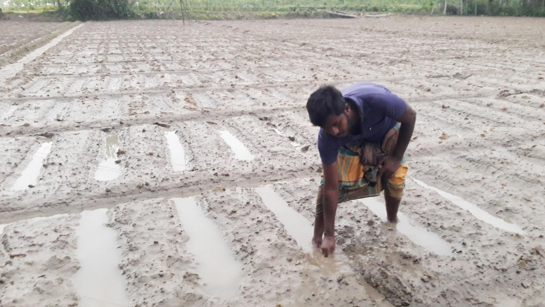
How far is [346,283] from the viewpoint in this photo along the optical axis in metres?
2.32

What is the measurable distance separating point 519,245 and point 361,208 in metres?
0.97

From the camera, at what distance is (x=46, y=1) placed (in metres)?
37.6

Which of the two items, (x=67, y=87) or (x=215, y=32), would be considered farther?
(x=215, y=32)

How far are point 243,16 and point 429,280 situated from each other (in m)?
29.9

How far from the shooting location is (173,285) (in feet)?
7.72

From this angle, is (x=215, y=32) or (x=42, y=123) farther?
(x=215, y=32)

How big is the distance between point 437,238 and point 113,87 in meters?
5.66

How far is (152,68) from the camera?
887 centimetres

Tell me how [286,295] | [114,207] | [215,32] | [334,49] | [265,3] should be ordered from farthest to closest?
1. [265,3]
2. [215,32]
3. [334,49]
4. [114,207]
5. [286,295]

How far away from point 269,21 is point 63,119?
913 inches

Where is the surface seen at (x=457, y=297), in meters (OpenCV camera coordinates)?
(0.91, 0.71, 2.22)

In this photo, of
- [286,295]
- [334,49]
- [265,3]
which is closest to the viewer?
[286,295]

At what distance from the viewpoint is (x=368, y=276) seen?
237cm

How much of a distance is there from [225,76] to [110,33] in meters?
12.4

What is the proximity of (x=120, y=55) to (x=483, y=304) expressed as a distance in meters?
10.3

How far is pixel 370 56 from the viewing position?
991 centimetres

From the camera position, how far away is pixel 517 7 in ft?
94.4

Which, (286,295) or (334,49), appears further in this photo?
(334,49)

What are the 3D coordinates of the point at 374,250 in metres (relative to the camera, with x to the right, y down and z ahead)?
(0.58, 0.55, 2.59)

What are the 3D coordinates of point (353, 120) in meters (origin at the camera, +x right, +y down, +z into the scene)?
(0.38, -0.16, 2.17)

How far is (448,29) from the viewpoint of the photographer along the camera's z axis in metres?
17.9

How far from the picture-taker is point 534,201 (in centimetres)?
305
